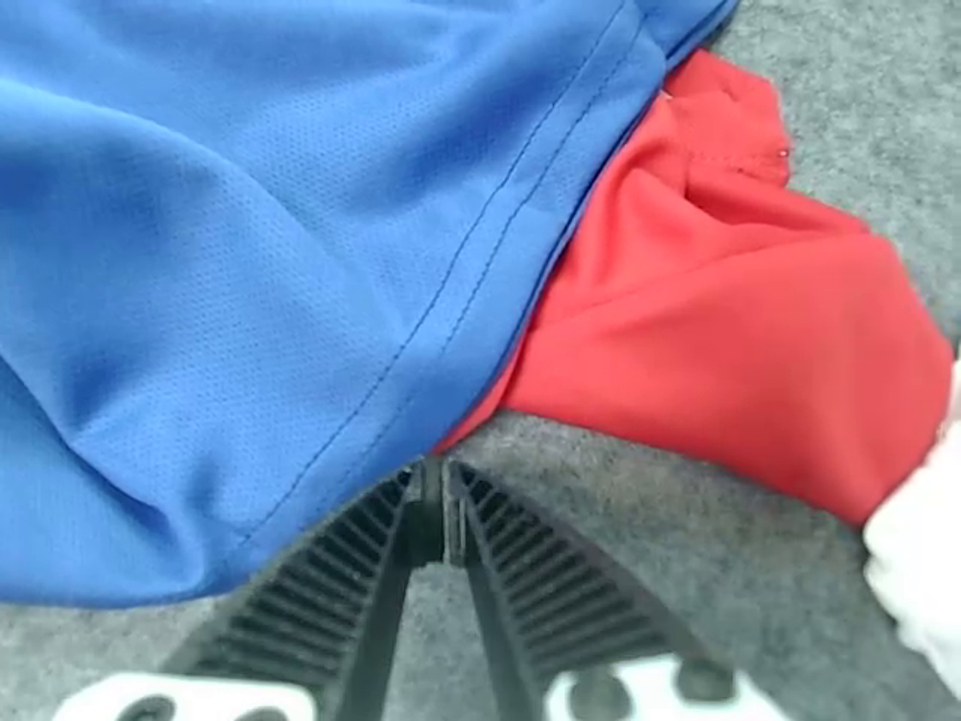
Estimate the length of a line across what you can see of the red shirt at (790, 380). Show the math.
True span ≈ 8.9 cm
Opposite edges: (569, 245), (921, 460)
Apparent span = √((921 − 569)² + (460 − 245)²) = 412 px
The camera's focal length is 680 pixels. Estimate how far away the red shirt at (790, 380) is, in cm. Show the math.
Depth = focal length × true span / apparent span = 680 × 8.9 / 412 = 14.7 cm
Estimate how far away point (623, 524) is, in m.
0.152
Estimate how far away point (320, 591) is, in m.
0.091
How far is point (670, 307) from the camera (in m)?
0.138
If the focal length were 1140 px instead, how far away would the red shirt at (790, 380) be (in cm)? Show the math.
Depth = focal length × true span / apparent span = 1140 × 8.9 / 412 = 24.6 cm
